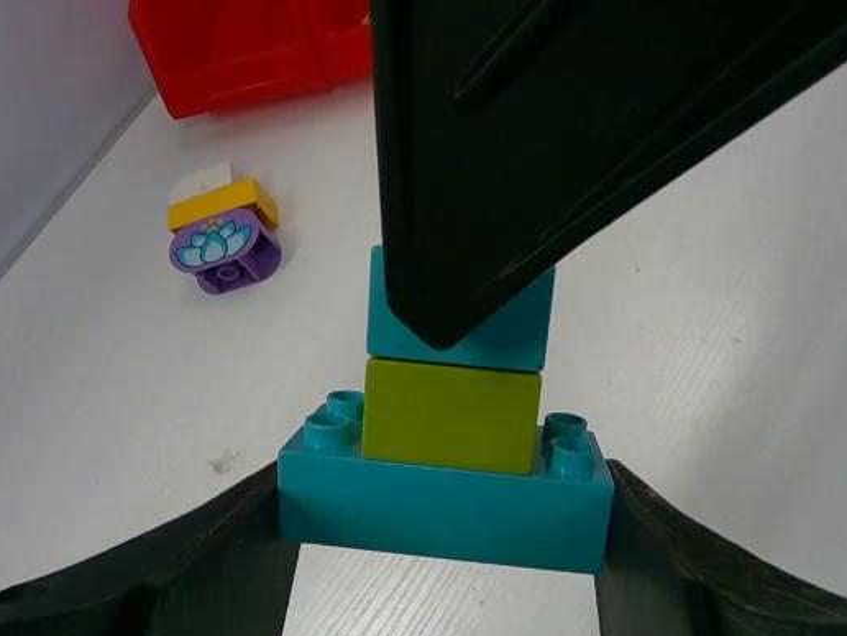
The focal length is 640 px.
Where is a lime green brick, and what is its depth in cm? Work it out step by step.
Pixel: (439, 416)
Endpoints: (364, 408), (534, 424)
Size in pixels = sqrt((534 - 364)**2 + (424 - 408)**2) = 171 px
Physical size ~ 3.0 cm
Distance from the camera = focal length * physical size / size in pixels = 640 * 3.0 / 171 = 11.2 cm
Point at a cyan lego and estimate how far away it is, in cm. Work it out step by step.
Pixel: (540, 520)
Endpoints: (278, 462), (611, 498)
Size in pixels = sqrt((611 - 278)**2 + (498 - 462)**2) = 335 px
Physical size ~ 6.2 cm
Distance from the camera = focal length * physical size / size in pixels = 640 * 6.2 / 335 = 11.8 cm
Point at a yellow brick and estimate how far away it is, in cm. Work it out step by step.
Pixel: (242, 194)
Endpoints: (172, 205), (273, 203)
Size in pixels = sqrt((273 - 172)**2 + (205 - 203)**2) = 101 px
Physical size ~ 6.5 cm
Distance from the camera = focal length * physical size / size in pixels = 640 * 6.5 / 101 = 41.2 cm
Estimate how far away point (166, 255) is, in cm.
45.0
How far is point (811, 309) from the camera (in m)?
0.341
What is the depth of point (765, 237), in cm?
35.9
